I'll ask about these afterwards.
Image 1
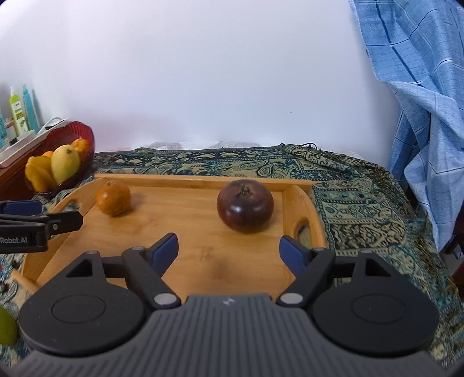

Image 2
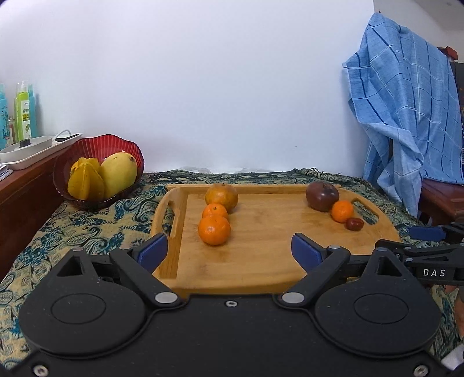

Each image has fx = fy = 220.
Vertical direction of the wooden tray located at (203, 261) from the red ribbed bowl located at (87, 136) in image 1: down
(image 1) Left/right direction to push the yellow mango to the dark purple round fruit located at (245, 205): right.
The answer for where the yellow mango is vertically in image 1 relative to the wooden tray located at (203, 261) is up.
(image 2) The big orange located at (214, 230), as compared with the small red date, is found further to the left in the image.
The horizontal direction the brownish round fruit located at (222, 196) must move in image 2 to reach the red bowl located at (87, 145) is left.
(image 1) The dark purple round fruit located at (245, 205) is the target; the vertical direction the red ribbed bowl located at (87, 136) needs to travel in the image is down.
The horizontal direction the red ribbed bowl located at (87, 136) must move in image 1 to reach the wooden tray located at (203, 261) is right.
